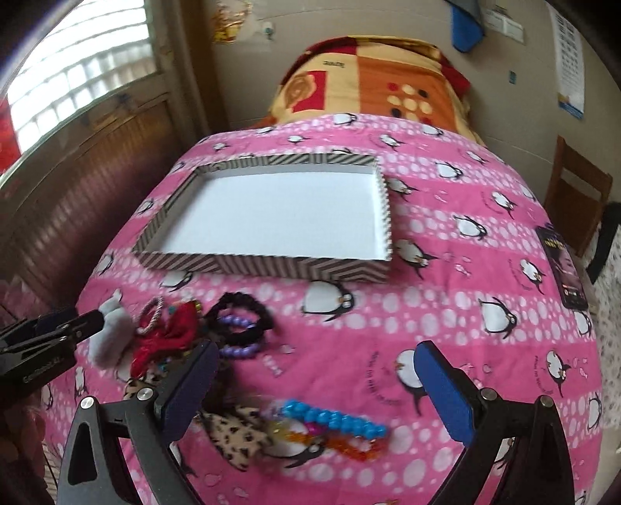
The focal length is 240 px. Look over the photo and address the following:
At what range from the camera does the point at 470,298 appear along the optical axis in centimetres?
21.9

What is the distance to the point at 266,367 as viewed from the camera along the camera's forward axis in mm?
198

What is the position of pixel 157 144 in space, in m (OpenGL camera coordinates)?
(-0.457, 0.385, -0.516)

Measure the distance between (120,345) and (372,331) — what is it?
27.2 cm

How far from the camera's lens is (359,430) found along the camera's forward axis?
14.3 cm

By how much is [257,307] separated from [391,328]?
129mm

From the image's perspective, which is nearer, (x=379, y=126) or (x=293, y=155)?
(x=293, y=155)

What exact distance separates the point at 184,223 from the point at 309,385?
0.994 feet

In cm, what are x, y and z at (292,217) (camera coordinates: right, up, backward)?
(-2.7, 7.8, -31.4)

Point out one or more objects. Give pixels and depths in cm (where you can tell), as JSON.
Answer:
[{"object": "leopard scrunchie", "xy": [236, 435], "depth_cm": 13.6}, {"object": "pink bed", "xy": [446, 311], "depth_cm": 21.4}, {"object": "phone", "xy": [562, 267]}, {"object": "black scrunchie", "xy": [242, 318], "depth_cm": 22.6}]

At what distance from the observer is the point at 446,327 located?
20.4cm

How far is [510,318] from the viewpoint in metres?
0.196

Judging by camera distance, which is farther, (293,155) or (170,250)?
(293,155)

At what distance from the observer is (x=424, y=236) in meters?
0.277

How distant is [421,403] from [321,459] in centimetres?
9.4

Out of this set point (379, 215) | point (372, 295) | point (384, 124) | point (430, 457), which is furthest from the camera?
point (384, 124)

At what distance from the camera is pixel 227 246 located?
29.2cm

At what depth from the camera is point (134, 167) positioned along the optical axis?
464 mm
